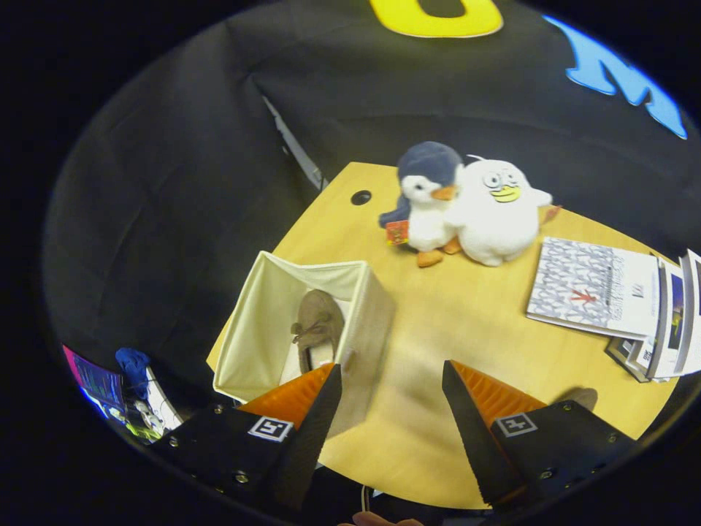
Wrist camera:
what's the real distance the surface at 558,207 to the surface at 196,265
[cm] A rough figure will do. approximately 106 cm
Checking: how far is the suede-like shoe located at 318,325 from my camera right now (cm)? A rough figure will do. approximately 40 cm
Tell me the distance from the camera to the surface at 558,207. [cm] A rough figure will do. approximately 28 cm
